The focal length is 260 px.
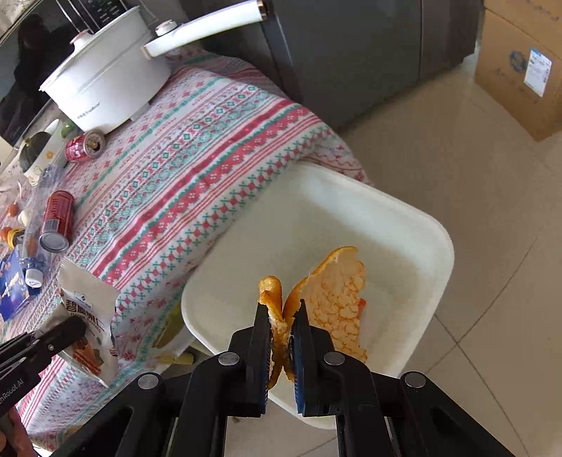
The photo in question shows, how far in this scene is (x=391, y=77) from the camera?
1.756 ft

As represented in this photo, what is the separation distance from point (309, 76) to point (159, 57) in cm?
28.6

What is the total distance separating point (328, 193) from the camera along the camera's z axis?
0.31 metres

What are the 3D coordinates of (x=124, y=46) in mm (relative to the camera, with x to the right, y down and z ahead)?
(-252, -303, 277)

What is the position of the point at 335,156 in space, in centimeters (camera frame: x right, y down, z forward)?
(6.1, -9.1, 28.3)

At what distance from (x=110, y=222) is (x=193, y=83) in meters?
0.27

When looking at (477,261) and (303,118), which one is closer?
(303,118)

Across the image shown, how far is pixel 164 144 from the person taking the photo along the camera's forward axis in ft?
1.02

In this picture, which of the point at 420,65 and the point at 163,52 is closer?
the point at 163,52

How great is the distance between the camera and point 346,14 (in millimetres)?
349

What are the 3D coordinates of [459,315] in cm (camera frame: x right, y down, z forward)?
(34.2, 15.1, 40.4)

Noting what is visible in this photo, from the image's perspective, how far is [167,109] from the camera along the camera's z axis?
359 millimetres

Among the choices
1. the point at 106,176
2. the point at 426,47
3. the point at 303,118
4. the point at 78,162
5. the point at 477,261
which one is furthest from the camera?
the point at 426,47

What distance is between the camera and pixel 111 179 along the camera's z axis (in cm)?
32.2

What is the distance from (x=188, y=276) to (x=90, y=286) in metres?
0.12

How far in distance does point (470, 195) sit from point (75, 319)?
69.8cm

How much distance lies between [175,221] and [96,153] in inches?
11.35

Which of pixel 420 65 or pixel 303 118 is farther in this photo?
pixel 420 65

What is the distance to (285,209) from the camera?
1.123 feet

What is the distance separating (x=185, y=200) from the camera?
0.828 feet

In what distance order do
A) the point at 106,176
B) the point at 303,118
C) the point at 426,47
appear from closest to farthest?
the point at 303,118 → the point at 106,176 → the point at 426,47

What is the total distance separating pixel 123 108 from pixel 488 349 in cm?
80.5

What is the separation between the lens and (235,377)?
0.06 metres
